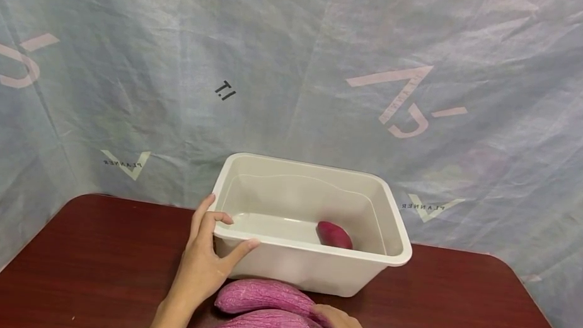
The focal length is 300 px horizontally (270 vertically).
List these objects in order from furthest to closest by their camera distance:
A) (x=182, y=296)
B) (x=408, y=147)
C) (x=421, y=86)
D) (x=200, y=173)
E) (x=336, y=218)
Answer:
1. (x=336, y=218)
2. (x=200, y=173)
3. (x=408, y=147)
4. (x=421, y=86)
5. (x=182, y=296)

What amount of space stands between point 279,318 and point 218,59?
44.9cm

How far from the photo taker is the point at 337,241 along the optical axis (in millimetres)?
626

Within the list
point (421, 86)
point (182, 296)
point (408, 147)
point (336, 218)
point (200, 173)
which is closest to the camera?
point (182, 296)

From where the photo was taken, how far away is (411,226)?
68.3 centimetres

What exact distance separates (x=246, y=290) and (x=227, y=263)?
0.115 m

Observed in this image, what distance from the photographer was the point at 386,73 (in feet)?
1.455

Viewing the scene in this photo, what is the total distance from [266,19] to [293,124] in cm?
19.4

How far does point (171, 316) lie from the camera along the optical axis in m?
0.347

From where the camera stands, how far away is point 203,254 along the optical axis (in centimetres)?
39.1

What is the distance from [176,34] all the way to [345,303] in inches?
22.77

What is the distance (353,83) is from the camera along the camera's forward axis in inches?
17.94

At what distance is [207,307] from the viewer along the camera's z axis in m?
0.493

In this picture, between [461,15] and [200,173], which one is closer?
[461,15]

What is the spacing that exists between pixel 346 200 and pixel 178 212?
0.376m

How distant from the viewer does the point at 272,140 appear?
0.567 m

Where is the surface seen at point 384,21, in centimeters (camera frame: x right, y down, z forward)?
(11.7, -20.1, 38.6)

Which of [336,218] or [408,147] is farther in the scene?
[336,218]

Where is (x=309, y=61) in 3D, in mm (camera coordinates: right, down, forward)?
(24, -163, 428)

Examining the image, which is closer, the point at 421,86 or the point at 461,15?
the point at 461,15

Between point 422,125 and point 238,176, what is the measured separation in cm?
35.4

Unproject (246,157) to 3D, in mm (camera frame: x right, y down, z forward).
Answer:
(-88, -14, 578)

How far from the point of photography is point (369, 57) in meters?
0.423
